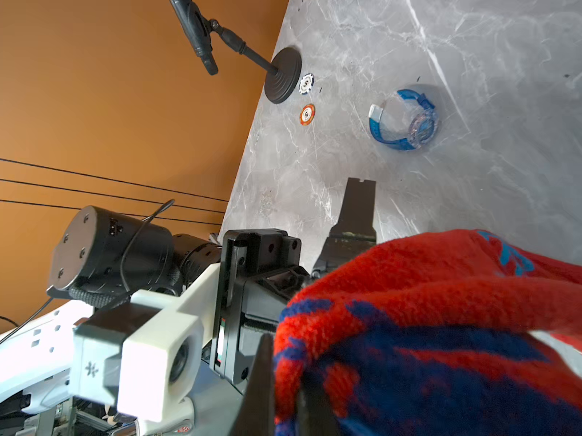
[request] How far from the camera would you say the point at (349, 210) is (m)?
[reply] ~0.165 m
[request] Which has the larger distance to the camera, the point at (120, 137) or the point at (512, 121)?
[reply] the point at (120, 137)
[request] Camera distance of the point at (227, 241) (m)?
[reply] ~0.180 m
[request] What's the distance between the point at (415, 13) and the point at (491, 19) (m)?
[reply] ~0.106 m
